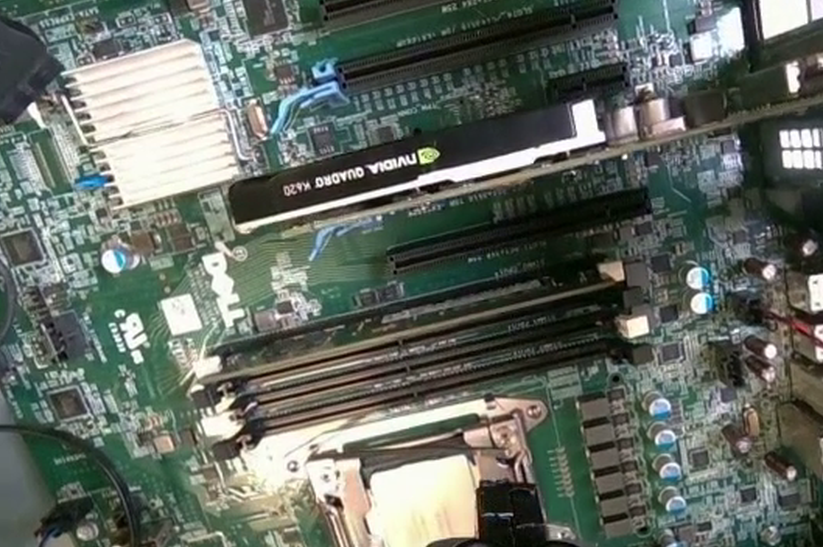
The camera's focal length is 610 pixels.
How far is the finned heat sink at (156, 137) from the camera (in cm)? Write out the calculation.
True size ≈ 4.3 cm
Edge pixels: (132, 54), (173, 194)
Size in pixels = √((173 - 132)² + (194 - 54)²) = 146 px
Distance from the camera = focal length · true size / size in pixels = 610 · 4.3 / 146 = 18.0 cm
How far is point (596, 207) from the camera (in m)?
0.200
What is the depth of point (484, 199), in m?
0.210
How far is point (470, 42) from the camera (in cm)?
18.7
